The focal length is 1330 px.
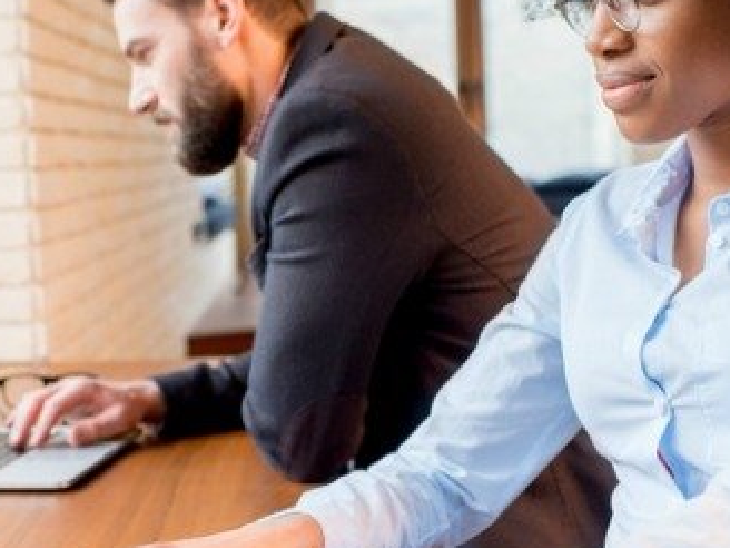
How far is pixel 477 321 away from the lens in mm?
1554

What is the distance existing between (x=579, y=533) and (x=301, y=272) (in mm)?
421

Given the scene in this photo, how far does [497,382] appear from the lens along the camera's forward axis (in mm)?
1227

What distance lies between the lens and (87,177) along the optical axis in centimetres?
284

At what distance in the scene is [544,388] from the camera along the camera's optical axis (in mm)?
1221

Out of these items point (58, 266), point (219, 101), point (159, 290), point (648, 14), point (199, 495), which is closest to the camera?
point (648, 14)

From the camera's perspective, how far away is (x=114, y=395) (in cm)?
166

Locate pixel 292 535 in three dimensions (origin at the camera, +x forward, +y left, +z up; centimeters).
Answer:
(106, 6, -21)

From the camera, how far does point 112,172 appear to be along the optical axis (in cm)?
313

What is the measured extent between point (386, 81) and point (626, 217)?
489 millimetres

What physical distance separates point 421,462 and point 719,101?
406mm

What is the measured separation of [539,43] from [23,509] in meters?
5.33

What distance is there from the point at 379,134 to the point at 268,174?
153mm

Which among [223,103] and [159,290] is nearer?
[223,103]

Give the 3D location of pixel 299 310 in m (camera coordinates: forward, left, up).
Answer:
(1.49, 0.07, -0.04)

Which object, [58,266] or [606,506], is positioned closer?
[606,506]

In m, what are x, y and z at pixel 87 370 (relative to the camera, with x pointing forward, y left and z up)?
(2.12, 0.45, -0.16)

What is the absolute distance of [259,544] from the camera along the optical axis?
103cm

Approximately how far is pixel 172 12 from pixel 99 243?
1.07m

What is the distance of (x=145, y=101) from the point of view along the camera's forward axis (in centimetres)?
203

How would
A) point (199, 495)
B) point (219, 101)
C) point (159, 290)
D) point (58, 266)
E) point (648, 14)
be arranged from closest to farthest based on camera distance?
1. point (648, 14)
2. point (199, 495)
3. point (219, 101)
4. point (58, 266)
5. point (159, 290)

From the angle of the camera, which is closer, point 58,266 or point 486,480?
point 486,480

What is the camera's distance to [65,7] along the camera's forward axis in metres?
2.70
